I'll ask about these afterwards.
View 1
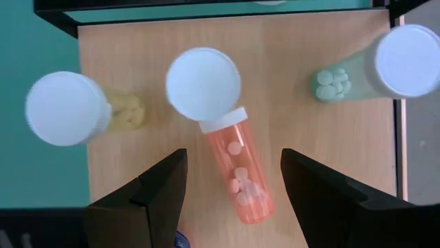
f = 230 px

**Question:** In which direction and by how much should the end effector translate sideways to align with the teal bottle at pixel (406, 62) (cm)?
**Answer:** 5.7 cm to the right

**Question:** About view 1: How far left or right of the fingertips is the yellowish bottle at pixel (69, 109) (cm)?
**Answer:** 6.2 cm to the left

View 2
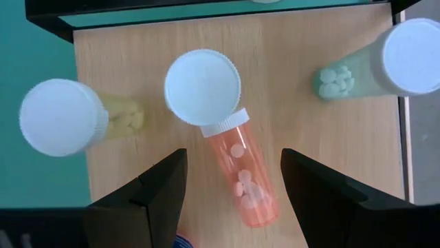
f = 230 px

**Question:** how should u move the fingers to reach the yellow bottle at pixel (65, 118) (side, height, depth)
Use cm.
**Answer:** 6.1 cm to the left, 3.1 cm up and 2.6 cm back

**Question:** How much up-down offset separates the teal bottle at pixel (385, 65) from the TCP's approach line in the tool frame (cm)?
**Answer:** 4.7 cm up

